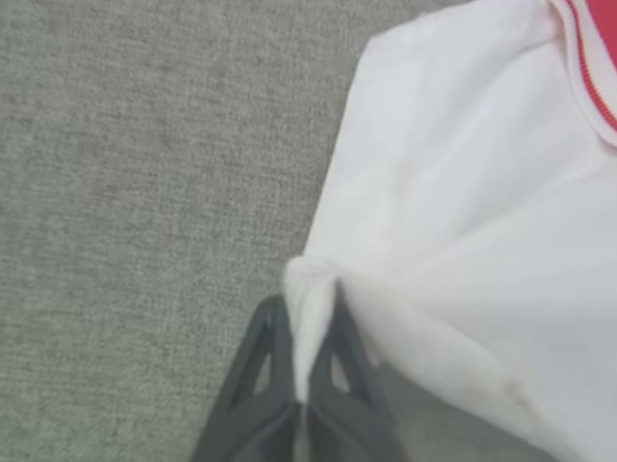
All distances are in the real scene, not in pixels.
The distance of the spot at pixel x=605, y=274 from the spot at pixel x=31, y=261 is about 5in.
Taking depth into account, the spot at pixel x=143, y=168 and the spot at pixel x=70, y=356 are 2in apart.
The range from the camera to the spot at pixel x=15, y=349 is 5in.
